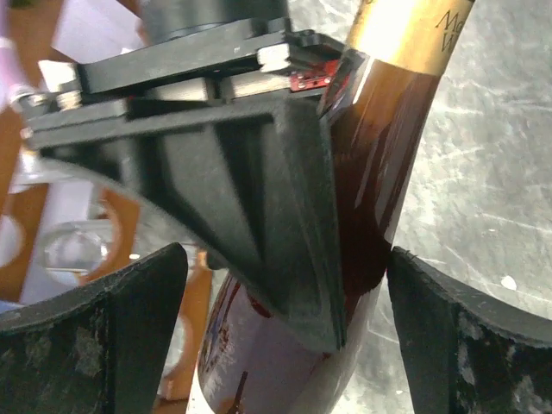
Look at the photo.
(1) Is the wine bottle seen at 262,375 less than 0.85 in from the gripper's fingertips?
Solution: No
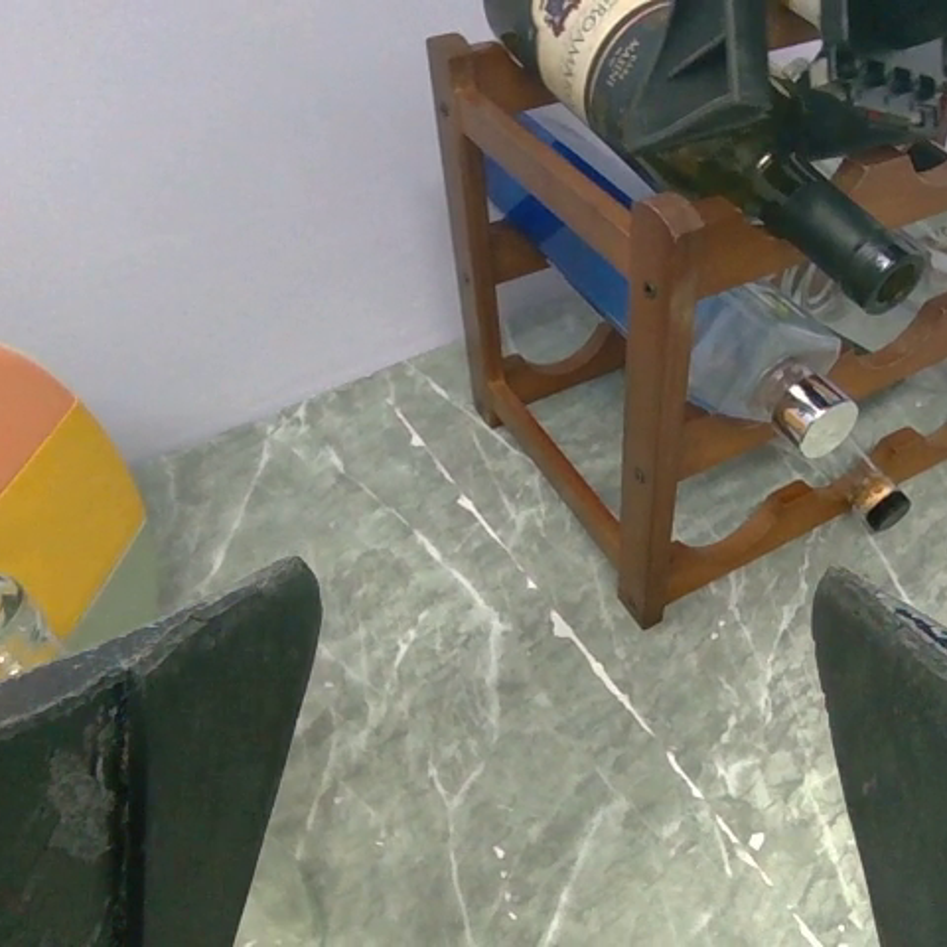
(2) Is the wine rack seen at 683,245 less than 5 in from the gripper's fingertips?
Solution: No
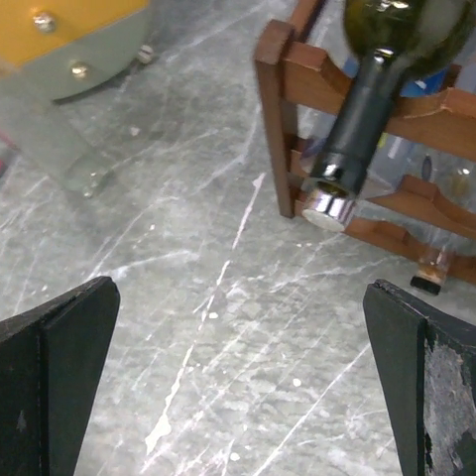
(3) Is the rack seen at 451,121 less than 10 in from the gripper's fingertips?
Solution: Yes
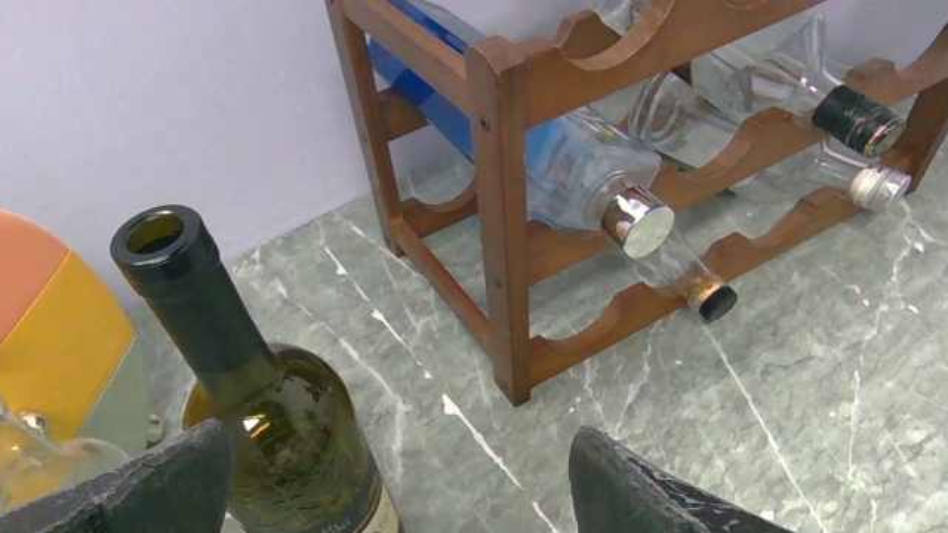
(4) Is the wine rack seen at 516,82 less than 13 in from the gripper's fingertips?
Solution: Yes
